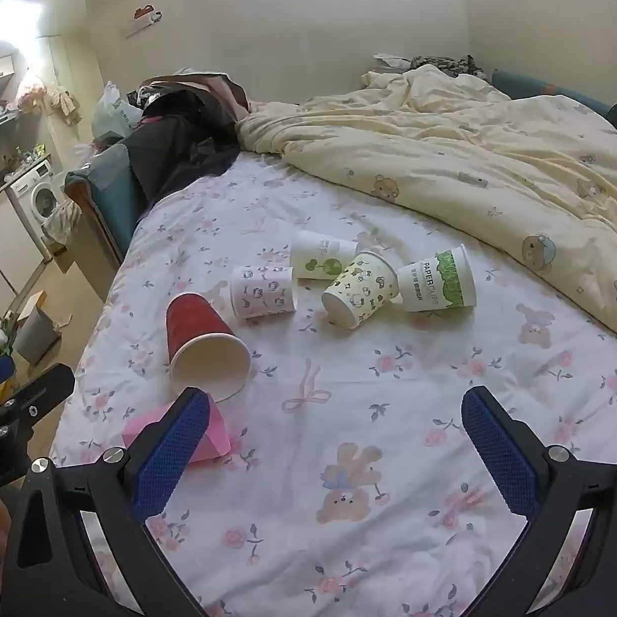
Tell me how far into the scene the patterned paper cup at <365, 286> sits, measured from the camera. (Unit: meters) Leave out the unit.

0.330

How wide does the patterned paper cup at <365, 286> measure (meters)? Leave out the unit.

0.056

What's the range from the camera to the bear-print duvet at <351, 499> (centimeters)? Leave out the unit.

21.5

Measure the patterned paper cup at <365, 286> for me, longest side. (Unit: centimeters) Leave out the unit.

8.9

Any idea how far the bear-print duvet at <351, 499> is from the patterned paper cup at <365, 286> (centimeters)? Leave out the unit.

21.2

